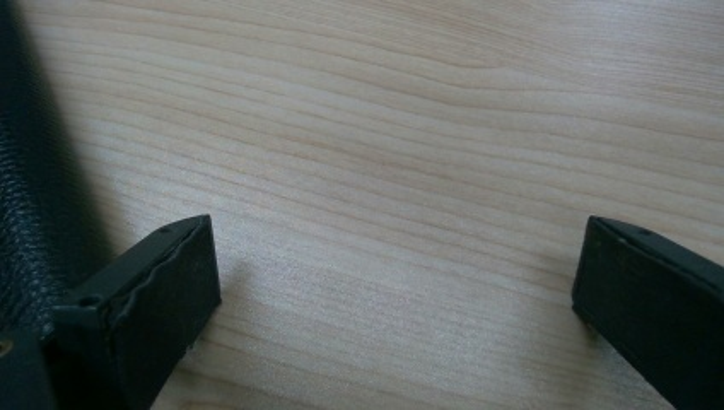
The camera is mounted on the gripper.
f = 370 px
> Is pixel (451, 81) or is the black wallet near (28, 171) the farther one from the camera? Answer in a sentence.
Between pixel (451, 81) and the black wallet near (28, 171), the object deeper in the scene is pixel (451, 81).
